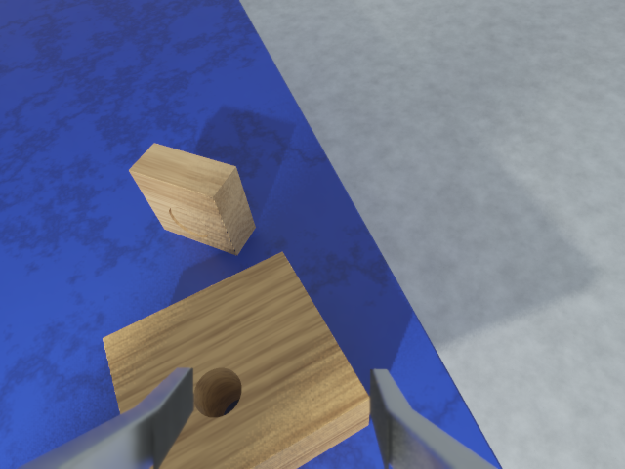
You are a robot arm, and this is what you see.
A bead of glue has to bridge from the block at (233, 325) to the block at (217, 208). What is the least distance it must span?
7.3 centimeters.
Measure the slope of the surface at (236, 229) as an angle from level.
90 degrees.
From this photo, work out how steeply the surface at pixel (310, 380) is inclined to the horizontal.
0 degrees.
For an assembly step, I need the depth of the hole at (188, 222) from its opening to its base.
0.3 centimeters.
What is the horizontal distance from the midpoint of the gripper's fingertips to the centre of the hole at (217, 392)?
8.7 centimeters.
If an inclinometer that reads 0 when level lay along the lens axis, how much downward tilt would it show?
53 degrees.
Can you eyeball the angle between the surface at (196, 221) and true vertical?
3 degrees.
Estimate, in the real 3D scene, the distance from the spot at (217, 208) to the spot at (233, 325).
11.9 centimeters.
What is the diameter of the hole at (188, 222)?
4.7 centimeters.
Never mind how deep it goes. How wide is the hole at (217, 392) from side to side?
3.4 centimeters.
